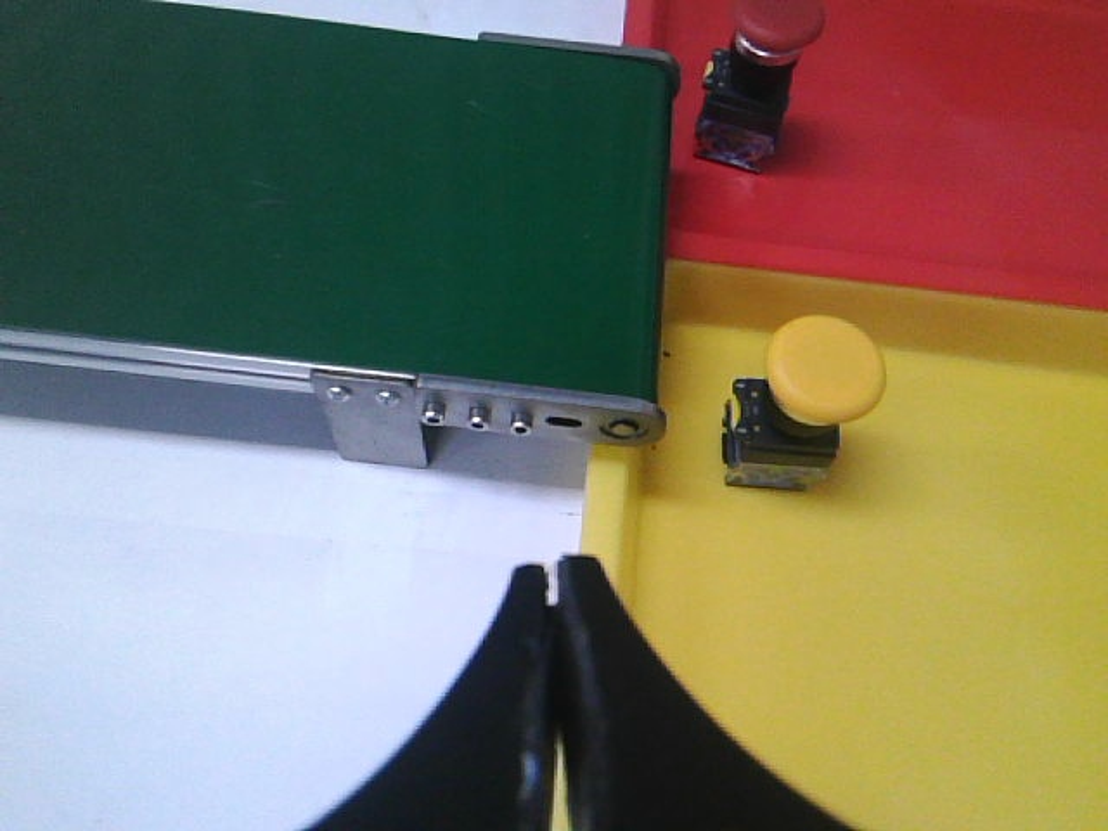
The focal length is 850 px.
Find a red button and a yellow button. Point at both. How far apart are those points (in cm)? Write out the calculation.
Red button: at (779, 26), depth ≈ 33.6 cm
Yellow button: at (824, 367), depth ≈ 26.8 cm
Difference across the image ≈ 13.5 cm
Depth difference = 33.6 − 26.8 = 6.8 cm
Straight-line distance = √(difference across the image² + depth difference²) = √(13.5² + 6.8²) = 15.1 cm
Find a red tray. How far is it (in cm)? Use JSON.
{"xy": [940, 163], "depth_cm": 41.1}
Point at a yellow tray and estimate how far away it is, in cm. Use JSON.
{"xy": [890, 627], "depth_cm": 30.8}
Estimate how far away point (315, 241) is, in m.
0.29
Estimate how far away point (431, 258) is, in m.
0.29
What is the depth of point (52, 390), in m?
0.33
